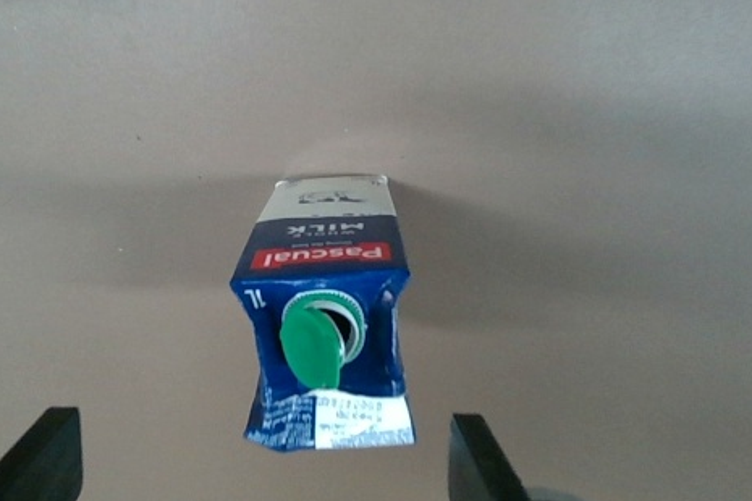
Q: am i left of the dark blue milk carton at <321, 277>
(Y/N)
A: Y.
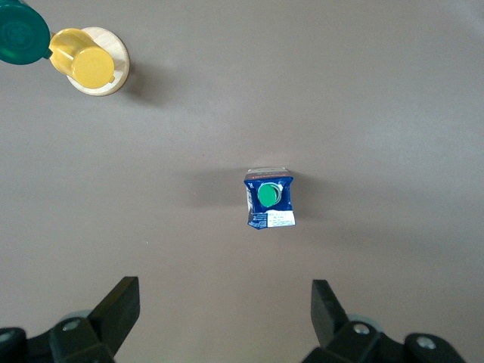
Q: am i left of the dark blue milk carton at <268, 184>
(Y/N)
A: Y.
